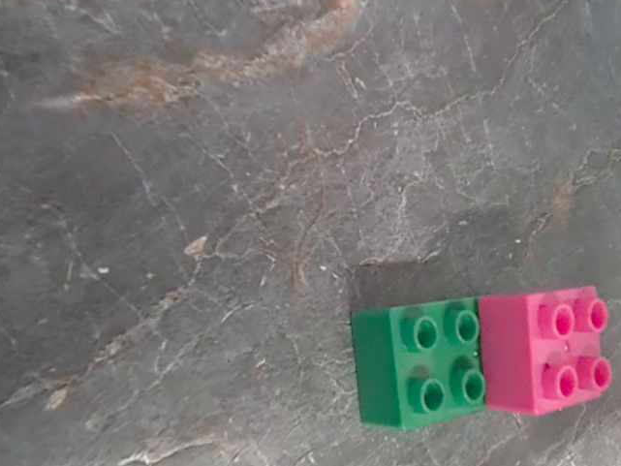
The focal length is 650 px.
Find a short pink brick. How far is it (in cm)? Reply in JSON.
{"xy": [540, 331], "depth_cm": 18.0}
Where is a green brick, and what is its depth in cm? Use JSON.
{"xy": [417, 343], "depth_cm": 18.2}
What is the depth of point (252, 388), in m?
0.17
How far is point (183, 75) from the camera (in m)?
0.17
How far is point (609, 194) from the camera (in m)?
0.27
